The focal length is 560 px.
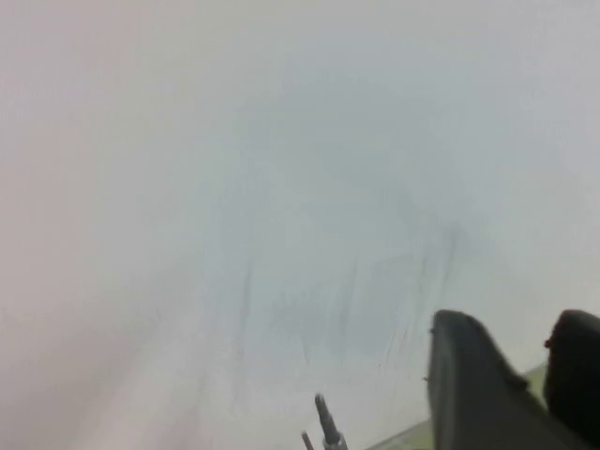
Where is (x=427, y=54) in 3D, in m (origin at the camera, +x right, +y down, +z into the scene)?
(0.068, -0.092, 0.294)

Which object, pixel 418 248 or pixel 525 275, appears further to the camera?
pixel 525 275

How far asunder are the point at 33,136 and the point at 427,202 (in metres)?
0.225

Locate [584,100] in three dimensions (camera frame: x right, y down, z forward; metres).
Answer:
(0.199, -0.091, 0.394)

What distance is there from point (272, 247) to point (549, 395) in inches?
7.44

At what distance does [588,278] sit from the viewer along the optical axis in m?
0.505

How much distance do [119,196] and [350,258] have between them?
144mm

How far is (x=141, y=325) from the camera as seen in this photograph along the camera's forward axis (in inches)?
10.48

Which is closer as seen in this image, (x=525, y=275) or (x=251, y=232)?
(x=251, y=232)

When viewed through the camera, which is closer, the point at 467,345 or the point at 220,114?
the point at 467,345

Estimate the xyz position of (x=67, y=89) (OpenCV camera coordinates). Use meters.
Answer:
(-0.082, -0.051, 0.204)

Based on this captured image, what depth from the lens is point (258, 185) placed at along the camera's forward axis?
269 mm

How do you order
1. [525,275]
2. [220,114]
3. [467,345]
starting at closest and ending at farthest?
[467,345]
[220,114]
[525,275]

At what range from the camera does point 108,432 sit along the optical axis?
11.15 inches

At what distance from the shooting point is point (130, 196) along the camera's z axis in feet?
0.772

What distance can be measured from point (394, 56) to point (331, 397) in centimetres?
21.9

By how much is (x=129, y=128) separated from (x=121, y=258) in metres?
0.057

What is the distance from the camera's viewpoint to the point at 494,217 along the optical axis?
1.291 feet

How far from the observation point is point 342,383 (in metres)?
0.376

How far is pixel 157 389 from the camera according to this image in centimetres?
28.9

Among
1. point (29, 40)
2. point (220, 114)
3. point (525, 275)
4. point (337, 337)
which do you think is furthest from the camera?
point (525, 275)

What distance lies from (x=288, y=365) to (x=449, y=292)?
135 mm

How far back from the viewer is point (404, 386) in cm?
41.1
